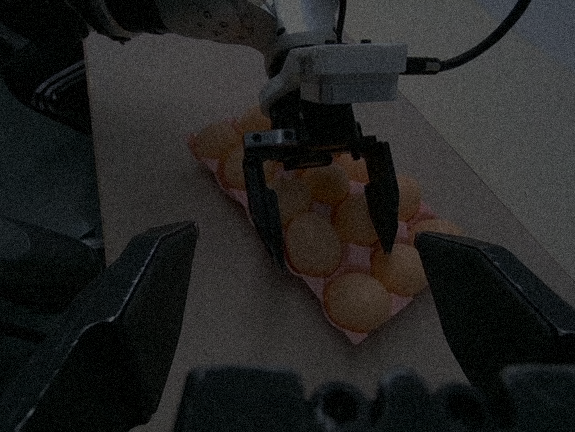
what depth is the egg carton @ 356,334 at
9.0 in
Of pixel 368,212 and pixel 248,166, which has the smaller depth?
pixel 248,166
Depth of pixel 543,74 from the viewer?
20.0 in
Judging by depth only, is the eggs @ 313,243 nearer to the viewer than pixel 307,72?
no
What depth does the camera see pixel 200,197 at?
12.0 in
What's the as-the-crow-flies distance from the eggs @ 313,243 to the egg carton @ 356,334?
2.6 in
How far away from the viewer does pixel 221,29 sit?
9.9 in
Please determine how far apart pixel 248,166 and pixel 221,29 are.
4.2 in
